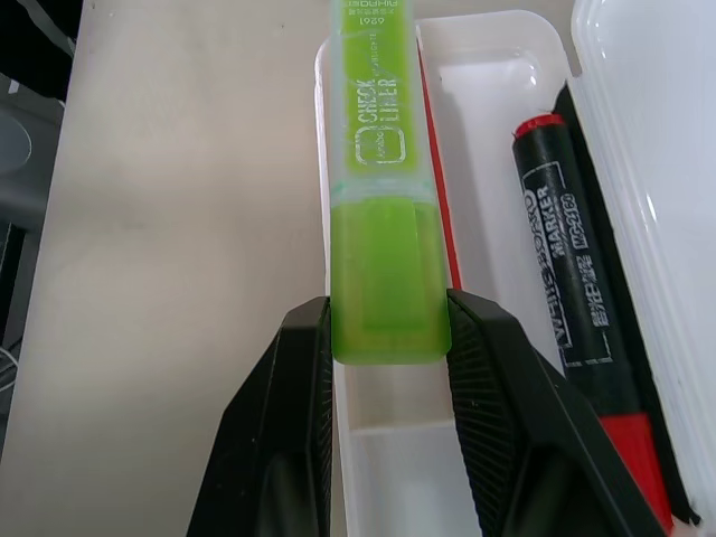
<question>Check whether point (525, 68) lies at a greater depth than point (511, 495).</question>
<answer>yes</answer>
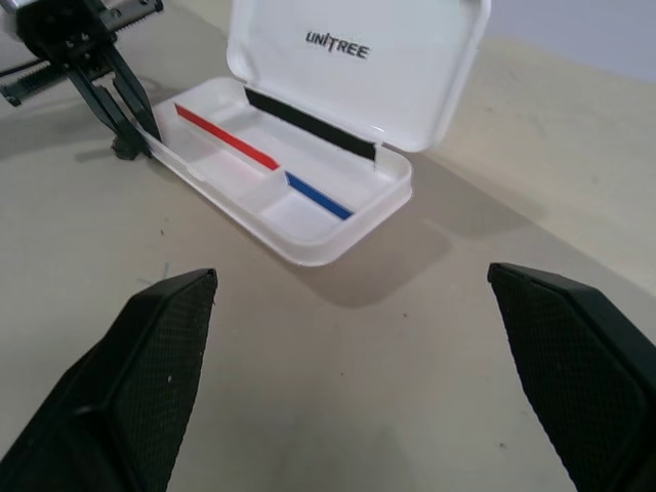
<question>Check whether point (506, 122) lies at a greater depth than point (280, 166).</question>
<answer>yes</answer>
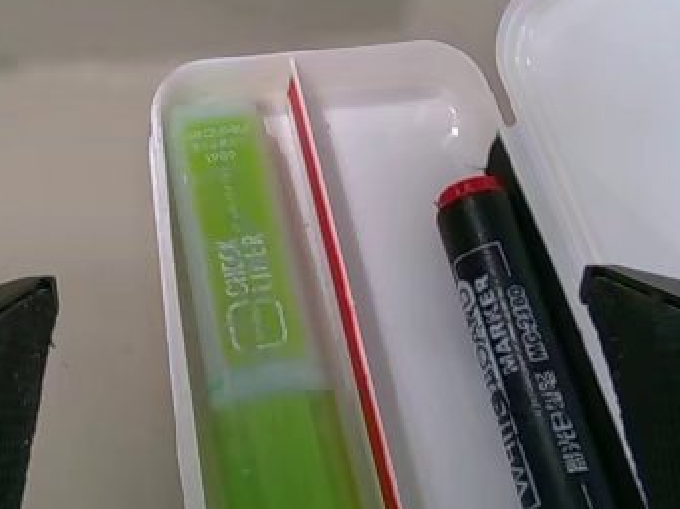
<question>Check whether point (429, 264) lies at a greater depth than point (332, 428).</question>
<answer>yes</answer>
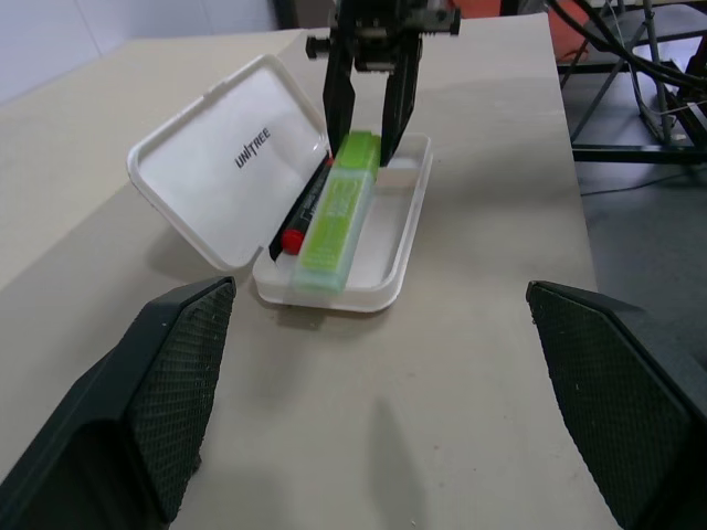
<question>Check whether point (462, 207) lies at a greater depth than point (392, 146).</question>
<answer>yes</answer>
